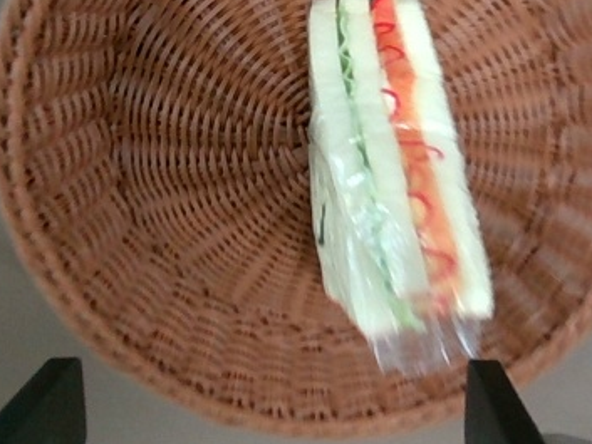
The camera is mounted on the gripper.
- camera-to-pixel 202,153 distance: 12 inches
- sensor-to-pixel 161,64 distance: 12 inches
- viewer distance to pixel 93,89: 12 inches
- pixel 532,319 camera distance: 13 inches
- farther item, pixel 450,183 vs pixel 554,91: pixel 554,91
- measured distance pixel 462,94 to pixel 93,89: 7 inches
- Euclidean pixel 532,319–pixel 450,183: 5 inches
